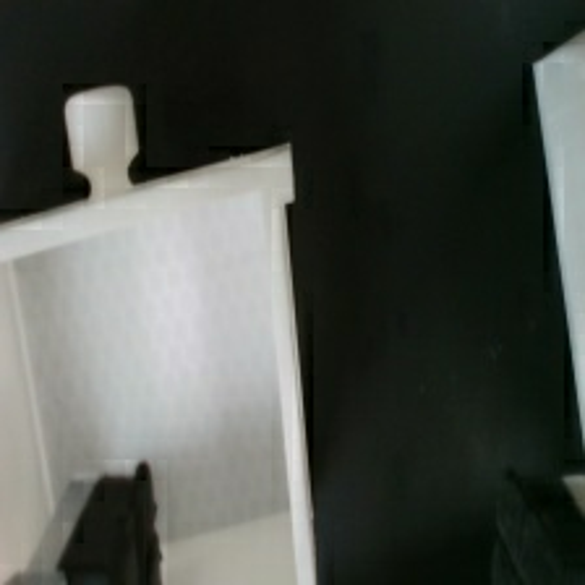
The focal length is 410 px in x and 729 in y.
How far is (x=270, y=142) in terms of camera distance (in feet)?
0.485

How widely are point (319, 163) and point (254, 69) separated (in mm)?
30

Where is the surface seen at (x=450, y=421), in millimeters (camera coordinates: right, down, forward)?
(60, 29, 162)

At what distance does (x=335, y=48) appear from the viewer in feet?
0.475

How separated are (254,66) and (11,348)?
10.8 cm

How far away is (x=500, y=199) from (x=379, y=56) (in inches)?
2.10

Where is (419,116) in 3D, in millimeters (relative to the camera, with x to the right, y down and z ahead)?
(44, -35, 148)

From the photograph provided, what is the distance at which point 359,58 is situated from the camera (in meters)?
0.145

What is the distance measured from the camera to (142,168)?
0.488 feet

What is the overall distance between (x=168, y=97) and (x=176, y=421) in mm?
68

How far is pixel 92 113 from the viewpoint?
12.7 cm

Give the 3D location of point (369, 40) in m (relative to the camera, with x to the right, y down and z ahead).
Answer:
(0.025, -0.049, 0.144)

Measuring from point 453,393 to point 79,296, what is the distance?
143 mm

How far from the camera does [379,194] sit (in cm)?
15.1

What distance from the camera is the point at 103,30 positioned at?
143 mm

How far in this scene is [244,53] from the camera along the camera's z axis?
0.144 metres

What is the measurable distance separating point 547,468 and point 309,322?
101mm

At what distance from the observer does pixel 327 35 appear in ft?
0.473
